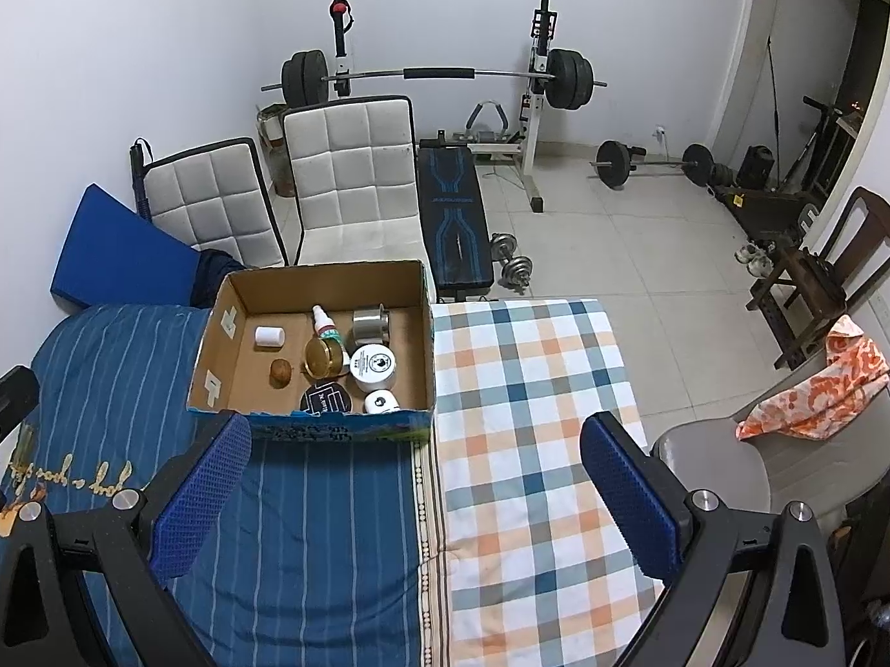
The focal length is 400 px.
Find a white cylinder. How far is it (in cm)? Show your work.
Position in the image: (372, 367)
Edges: (372, 344), (372, 391)
Size in pixels = 391 - 344 = 47 px
Actual size ≈ 6.9 cm
Distance from the camera = focal length · actual size / size in pixels = 400 · 6.9 / 47 = 58.7 cm
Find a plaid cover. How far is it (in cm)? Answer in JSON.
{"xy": [547, 588], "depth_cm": 38.5}
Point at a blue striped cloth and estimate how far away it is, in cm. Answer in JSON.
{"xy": [300, 591], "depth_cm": 39.2}
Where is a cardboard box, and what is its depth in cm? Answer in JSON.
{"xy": [232, 369], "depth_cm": 59.3}
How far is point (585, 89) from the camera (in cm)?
153.0
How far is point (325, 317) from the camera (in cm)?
63.6
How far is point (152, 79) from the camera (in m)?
0.902
